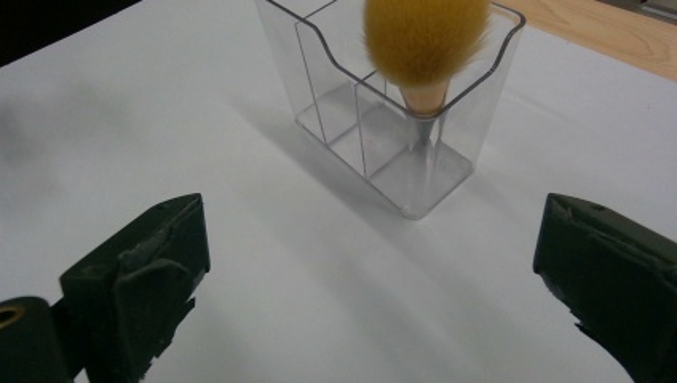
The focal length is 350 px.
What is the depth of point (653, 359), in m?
0.061
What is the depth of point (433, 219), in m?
0.204
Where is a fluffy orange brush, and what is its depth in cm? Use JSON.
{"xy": [423, 34], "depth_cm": 7.3}
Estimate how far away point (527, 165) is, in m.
0.217
